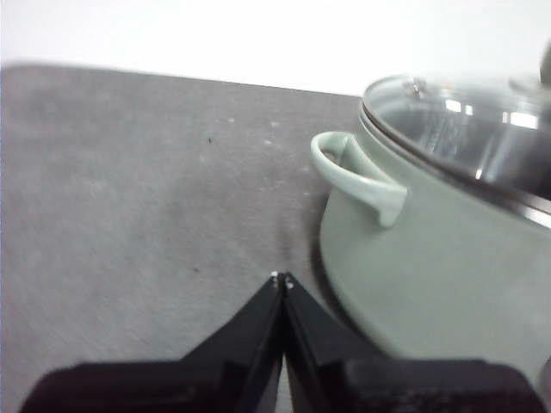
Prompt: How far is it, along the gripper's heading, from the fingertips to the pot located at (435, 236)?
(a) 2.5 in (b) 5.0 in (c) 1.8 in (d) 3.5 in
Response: a

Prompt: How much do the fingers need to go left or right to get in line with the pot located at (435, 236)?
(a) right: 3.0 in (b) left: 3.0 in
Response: a

